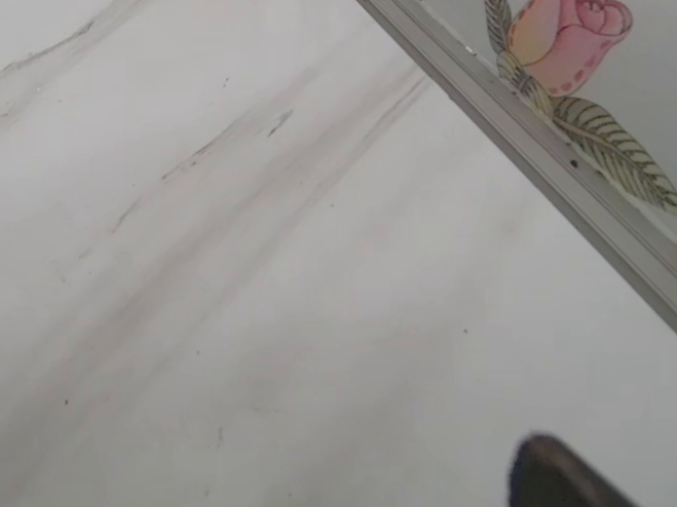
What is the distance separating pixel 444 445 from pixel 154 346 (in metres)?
0.085

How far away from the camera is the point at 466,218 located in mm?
262

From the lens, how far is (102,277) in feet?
0.744

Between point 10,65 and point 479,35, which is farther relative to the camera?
point 479,35

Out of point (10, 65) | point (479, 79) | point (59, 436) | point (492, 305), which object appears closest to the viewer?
point (59, 436)

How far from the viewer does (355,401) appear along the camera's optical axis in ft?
0.715

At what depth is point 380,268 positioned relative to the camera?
24.5 centimetres

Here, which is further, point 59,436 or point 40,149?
point 40,149

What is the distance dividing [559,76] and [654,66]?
5.0 centimetres

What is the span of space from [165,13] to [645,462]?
23.7cm

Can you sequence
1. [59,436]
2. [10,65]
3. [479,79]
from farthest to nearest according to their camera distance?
[479,79] → [10,65] → [59,436]

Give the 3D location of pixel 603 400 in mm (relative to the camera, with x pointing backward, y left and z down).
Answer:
(-231, -70, 34)

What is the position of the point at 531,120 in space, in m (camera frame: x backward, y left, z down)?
(-0.365, -0.091, -0.064)

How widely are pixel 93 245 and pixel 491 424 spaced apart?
0.429 ft

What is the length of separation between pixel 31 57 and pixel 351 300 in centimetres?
17.4

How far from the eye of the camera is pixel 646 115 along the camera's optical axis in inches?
12.60

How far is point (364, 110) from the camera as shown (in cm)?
28.8

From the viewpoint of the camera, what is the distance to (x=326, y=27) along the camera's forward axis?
0.317 metres

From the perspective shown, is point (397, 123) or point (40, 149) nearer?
point (40, 149)

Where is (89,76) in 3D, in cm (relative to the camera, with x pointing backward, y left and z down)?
(-28.0, 10.8, -7.1)

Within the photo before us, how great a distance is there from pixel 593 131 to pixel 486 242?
0.397ft

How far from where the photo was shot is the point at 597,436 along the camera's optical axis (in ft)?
0.736

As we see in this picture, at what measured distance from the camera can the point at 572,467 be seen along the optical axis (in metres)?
0.099
